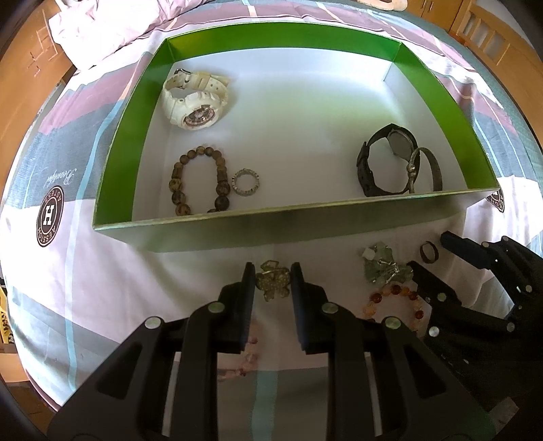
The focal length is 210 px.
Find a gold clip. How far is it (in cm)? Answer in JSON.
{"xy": [273, 279], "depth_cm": 12.2}
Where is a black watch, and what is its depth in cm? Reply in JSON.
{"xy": [379, 163], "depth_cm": 17.1}
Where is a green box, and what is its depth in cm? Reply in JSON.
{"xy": [118, 136], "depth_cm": 9.6}
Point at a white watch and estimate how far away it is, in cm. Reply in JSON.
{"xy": [190, 98], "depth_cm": 13.8}
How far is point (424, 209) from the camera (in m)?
0.11
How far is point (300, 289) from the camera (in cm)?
9.3
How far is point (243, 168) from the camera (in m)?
0.17
